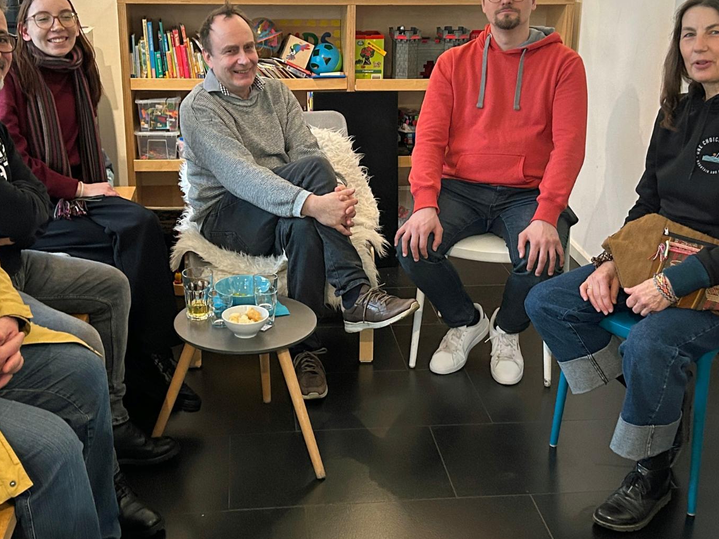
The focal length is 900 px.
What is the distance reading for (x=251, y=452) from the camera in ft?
8.36

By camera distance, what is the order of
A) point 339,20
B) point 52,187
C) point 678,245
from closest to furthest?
point 678,245
point 52,187
point 339,20

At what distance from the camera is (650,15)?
3370mm

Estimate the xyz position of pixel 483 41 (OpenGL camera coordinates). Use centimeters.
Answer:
(43, 78, -307)

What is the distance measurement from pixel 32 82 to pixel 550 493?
194 cm

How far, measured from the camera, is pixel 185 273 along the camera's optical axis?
288cm

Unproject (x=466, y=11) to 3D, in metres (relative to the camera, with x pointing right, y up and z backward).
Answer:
(0.54, 1.31, -4.53)

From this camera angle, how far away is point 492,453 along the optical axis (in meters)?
2.57

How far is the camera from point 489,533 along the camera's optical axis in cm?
221

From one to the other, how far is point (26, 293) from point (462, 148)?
59.1 inches

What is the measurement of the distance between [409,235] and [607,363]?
2.62 ft

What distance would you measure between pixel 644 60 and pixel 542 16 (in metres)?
1.07

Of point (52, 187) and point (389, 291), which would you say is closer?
point (52, 187)

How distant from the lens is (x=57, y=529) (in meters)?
1.63

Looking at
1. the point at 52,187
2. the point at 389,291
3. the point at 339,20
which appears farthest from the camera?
the point at 339,20

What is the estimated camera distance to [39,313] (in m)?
2.15

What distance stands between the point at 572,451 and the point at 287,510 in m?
0.85

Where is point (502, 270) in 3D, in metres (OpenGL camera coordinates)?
(0.65, 0.00, -4.10)

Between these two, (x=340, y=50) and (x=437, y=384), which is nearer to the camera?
(x=437, y=384)

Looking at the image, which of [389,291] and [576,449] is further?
[389,291]

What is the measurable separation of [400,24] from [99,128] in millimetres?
1593

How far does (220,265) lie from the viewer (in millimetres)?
2984

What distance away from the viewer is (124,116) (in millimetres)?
4282
